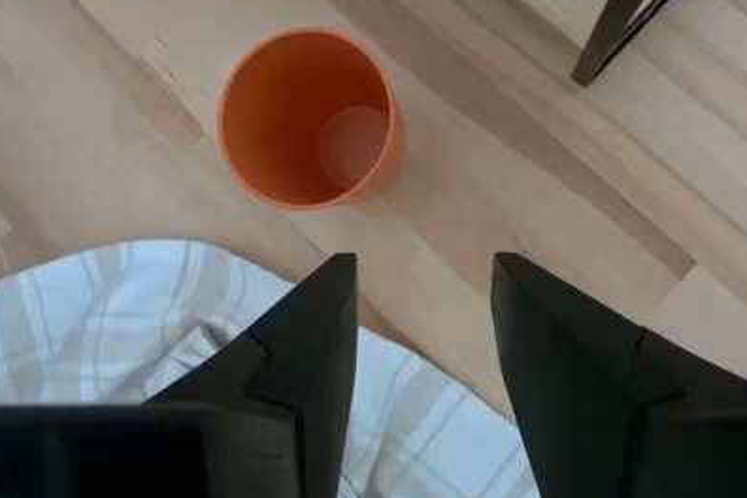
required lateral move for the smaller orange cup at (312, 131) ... left
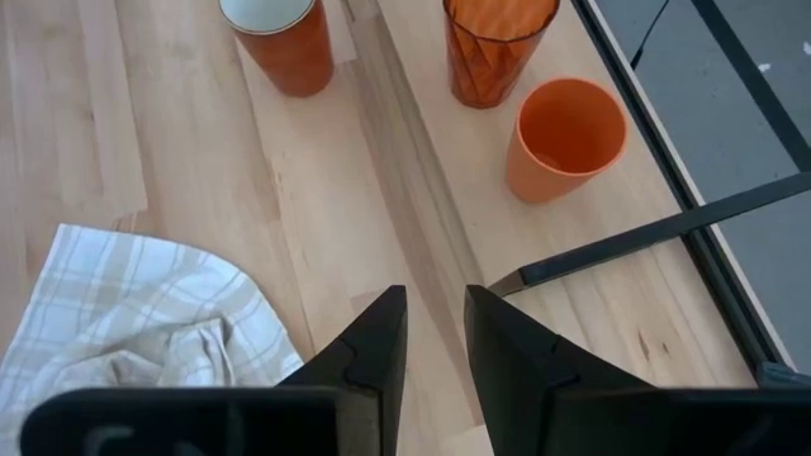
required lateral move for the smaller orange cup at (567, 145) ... right
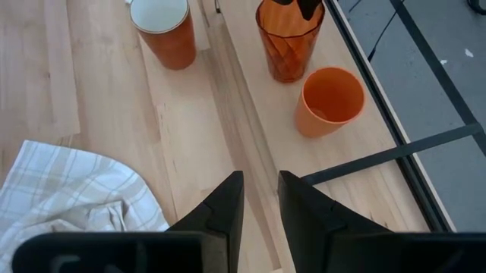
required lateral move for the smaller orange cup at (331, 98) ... right
